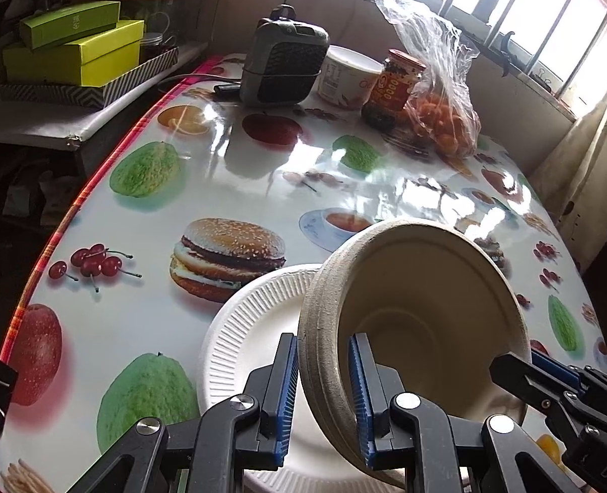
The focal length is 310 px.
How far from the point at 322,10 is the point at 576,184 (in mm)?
733

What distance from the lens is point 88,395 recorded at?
5.91 inches

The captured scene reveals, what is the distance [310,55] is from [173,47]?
29.5cm

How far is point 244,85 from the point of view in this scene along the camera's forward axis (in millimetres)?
380

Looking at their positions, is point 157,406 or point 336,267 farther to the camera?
point 157,406

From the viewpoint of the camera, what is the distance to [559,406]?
0.296 feet

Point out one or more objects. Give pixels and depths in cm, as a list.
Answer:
- white tub (348, 75): 44.8 cm
- jar (396, 88): 42.4 cm
- white ribbed paper plate (247, 349): 18.7 cm
- beige paper bowl (423, 324): 17.4 cm
- small grey heater (285, 63): 36.0 cm
- table (147, 238): 23.7 cm

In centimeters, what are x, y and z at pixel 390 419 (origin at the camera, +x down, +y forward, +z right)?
(4.6, 7.1, 2.3)

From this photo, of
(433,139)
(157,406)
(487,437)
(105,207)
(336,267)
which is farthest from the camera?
(433,139)

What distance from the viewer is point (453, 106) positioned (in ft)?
1.551

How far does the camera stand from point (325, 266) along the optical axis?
0.405ft

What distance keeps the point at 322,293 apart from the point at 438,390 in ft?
0.364

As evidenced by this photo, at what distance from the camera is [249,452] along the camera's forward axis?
0.063 m

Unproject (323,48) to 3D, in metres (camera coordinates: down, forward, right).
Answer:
(-0.279, 0.372, 0.024)

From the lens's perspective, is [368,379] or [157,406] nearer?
[368,379]

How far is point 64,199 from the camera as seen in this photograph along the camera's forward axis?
18.87 inches

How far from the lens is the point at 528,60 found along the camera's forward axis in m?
0.557

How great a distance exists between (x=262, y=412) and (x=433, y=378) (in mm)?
131
